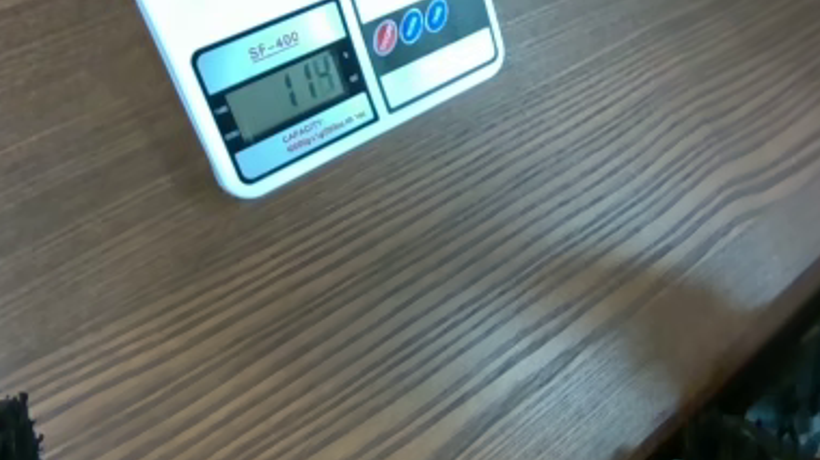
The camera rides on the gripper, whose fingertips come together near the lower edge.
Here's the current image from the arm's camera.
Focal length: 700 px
Operator: Compute the distance along the gripper's forward axis from the finger tips to the scale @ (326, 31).
[A] 8.4 in [B] 15.3 in
Robot: A
Operator: Is the scale left or right of the robot hand?
[A] left [B] right
Robot: A
